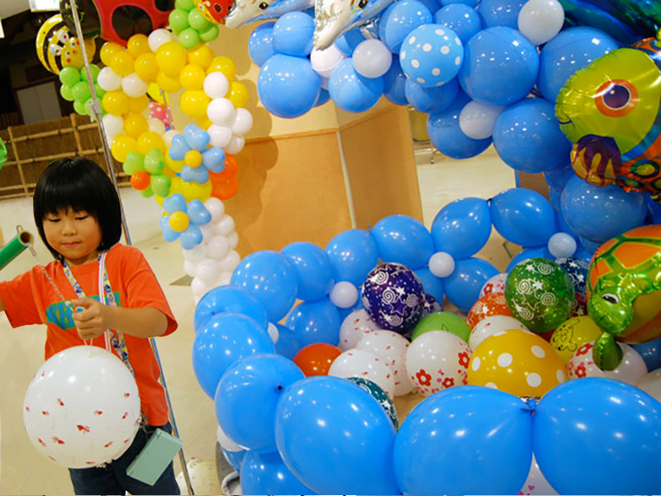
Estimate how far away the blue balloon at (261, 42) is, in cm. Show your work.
Endpoints: (259, 25), (261, 66)
True size ≈ 17.0 cm
Size in pixels = sqrt((261 - 259)^2 + (66 - 25)^2) = 41 px
Focal length ≈ 640 px
Distance from the camera = focal length * true size / size in pixels = 640 * 17.0 / 41 = 265.4 cm
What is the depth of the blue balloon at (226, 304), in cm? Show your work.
Endpoints: (193, 314), (266, 311)
True size ≈ 26.6 cm
Size in pixels = sqrt((266 - 193)^2 + (314 - 311)^2) = 73 px
Distance from the camera = focal length * true size / size in pixels = 640 * 26.6 / 73 = 233.2 cm
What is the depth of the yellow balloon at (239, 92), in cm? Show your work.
Endpoints: (238, 81), (238, 107)
True size ≈ 14.0 cm
Size in pixels = 107 - 81 = 26 px
Distance from the camera = focal length * true size / size in pixels = 640 * 14.0 / 26 = 344.6 cm
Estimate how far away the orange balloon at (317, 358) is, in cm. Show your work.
Endpoints: (294, 356), (338, 356)
True size ≈ 18.0 cm
Size in pixels = 338 - 294 = 44 px
Distance from the camera = focal length * true size / size in pixels = 640 * 18.0 / 44 = 261.8 cm
